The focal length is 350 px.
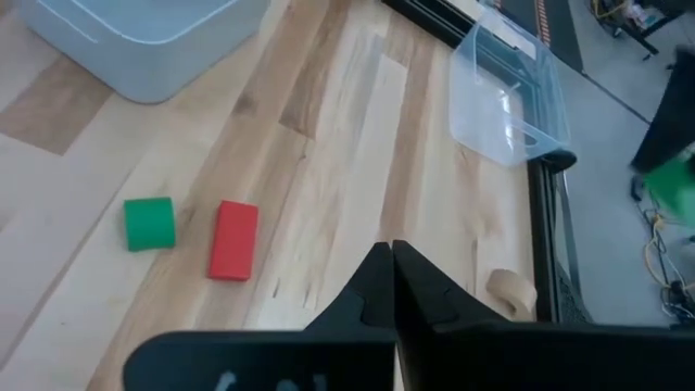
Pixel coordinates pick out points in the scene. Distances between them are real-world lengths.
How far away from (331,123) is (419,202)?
5.20 inches

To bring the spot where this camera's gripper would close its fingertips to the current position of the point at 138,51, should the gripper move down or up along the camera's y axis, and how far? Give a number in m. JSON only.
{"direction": "up", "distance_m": 0.115}

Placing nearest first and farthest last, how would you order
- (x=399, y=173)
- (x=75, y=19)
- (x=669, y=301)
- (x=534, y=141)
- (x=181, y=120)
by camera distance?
(x=75, y=19) → (x=181, y=120) → (x=399, y=173) → (x=534, y=141) → (x=669, y=301)

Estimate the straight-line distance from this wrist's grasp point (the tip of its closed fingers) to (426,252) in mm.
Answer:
277

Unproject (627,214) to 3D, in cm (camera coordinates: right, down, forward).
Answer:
(194.3, 12.6, 246.1)

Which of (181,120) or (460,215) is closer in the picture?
(181,120)

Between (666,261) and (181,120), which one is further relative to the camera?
(666,261)

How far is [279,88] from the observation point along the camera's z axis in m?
0.369

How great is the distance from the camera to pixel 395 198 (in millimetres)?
384

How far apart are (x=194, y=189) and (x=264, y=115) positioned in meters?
0.104

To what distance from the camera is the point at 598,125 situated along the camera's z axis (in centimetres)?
281.8

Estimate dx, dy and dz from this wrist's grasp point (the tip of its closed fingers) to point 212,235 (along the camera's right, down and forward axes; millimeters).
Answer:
(-123, 12, 172)

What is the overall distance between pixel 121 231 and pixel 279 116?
175mm

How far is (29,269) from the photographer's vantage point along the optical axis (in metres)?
0.221

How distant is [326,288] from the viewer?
0.307 meters

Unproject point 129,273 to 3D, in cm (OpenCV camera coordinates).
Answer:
(-15.7, 5.4, 24.5)

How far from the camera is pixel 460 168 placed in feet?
1.488

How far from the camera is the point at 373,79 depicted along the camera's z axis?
1.450 feet

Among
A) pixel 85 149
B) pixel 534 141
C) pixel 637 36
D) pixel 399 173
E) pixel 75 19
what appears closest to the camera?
pixel 75 19

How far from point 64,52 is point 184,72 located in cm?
9.0

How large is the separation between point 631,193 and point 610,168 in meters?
0.245

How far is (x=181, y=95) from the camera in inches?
12.40

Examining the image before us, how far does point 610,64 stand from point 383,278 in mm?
4480

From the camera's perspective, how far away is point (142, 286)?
24.5 cm

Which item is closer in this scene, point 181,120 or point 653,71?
point 181,120

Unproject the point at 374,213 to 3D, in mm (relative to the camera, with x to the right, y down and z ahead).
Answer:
(22, 17, 363)

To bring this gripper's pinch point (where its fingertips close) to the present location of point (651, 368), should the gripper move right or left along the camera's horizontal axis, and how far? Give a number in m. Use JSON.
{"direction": "right", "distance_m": 0.019}
